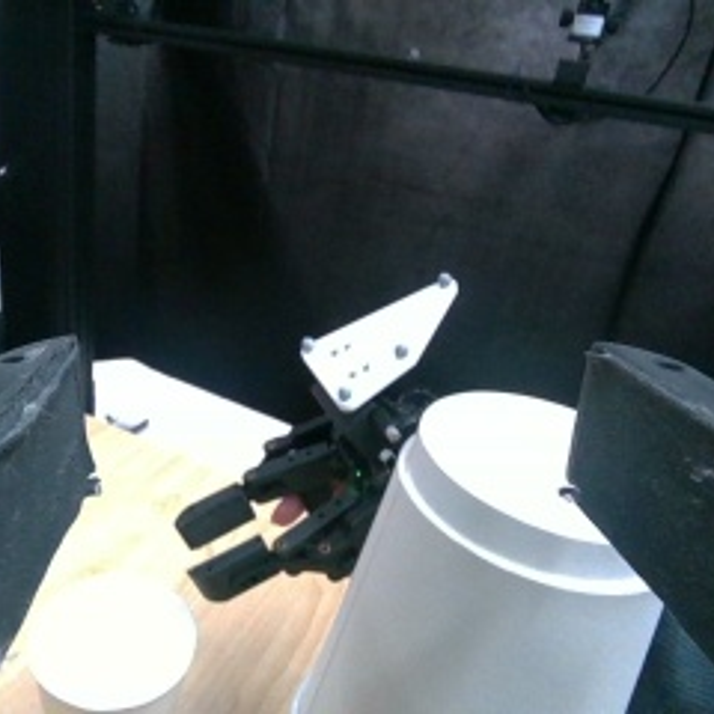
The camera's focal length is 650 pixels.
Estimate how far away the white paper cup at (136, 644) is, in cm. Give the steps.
Real size ≈ 8.8 cm
Opposite edges: (31, 644), (194, 644)
Size in the image = 194 − 31 = 163 px
Distance = focal length × real size ÷ size in the image = 650 × 8.8 ÷ 163 = 35.1 cm
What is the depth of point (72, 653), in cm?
34.4
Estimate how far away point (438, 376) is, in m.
1.344
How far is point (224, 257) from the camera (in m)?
1.507
